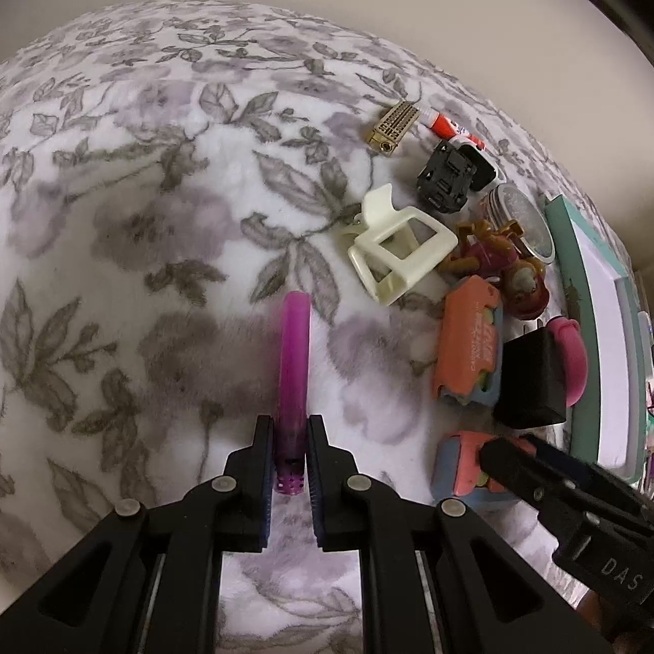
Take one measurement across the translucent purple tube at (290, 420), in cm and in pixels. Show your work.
True size ≈ 8.2 cm
Edge pixels: (288, 495), (295, 291)
Size in the image = √((295 - 288)² + (495 - 291)²) = 204 px
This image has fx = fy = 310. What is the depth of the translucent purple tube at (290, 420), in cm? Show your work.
Distance = focal length · true size / size in the image = 310 · 8.2 / 204 = 12.5 cm
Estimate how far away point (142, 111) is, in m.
0.153
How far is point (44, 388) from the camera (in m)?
0.108
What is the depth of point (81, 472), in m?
0.104
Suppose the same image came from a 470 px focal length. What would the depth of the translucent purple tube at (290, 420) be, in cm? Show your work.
Distance = focal length · true size / size in the image = 470 · 8.2 / 204 = 18.9 cm
